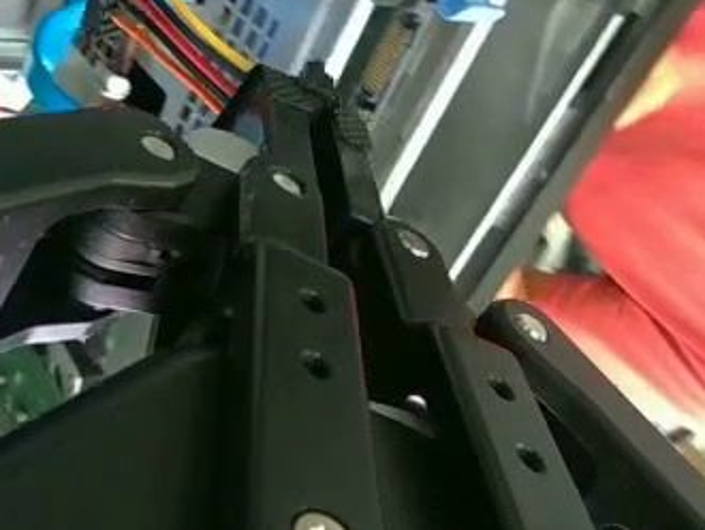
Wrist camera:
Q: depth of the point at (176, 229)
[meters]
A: About 0.109 m.
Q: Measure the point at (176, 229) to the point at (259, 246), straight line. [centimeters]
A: Just about 1.8 cm.
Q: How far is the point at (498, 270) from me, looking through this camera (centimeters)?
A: Somewhere near 28.7 cm.
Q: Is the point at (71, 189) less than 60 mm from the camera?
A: No.
